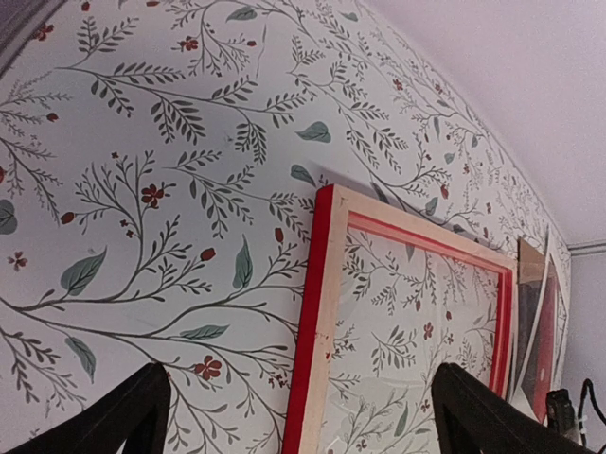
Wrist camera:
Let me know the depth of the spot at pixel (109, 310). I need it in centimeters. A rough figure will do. It's roughly 15cm from the lens.
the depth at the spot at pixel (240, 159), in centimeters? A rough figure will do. 21cm.
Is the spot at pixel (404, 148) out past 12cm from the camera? Yep
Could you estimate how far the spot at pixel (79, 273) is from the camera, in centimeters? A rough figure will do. Maybe 14cm.
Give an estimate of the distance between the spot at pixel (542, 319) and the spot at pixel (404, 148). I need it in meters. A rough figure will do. Straight line: 0.48m.
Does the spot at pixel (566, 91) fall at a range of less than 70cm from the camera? Yep
